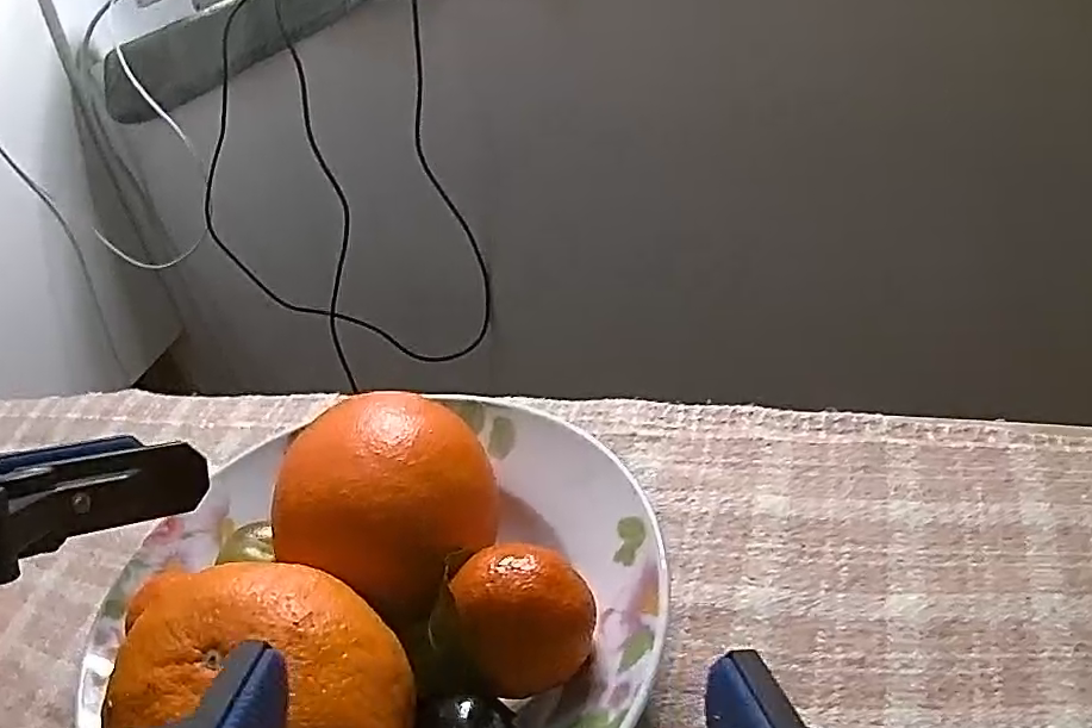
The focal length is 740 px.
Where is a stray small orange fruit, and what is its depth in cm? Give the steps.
Location: (522, 605)
Edge pixels: (497, 545), (554, 686)
Apparent size = sqrt((554 - 497)^2 + (686 - 545)^2) = 152 px
Real size: about 3.6 cm
Depth = focal length * real size / apparent size = 740 * 3.6 / 152 = 17.5 cm
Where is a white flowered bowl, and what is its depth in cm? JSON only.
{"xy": [568, 497], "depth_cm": 21.8}
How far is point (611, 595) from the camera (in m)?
0.187
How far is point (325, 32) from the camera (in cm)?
47.4
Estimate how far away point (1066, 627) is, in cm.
16.2
